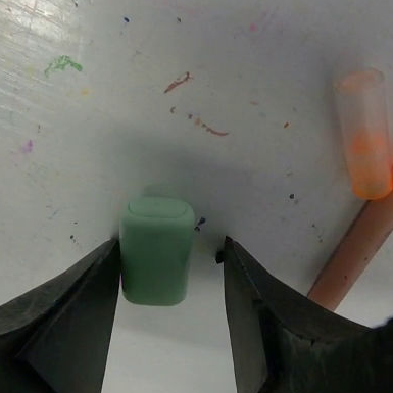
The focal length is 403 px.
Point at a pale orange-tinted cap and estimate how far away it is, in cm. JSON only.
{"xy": [362, 133], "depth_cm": 11.5}
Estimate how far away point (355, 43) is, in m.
0.108
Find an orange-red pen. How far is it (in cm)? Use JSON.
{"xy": [376, 223], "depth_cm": 13.5}
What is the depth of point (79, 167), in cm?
12.9
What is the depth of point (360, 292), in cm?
16.6
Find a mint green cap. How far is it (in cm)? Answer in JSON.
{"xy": [156, 249], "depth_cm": 12.9}
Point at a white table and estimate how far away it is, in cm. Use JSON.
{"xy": [3, 79], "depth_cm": 11.2}
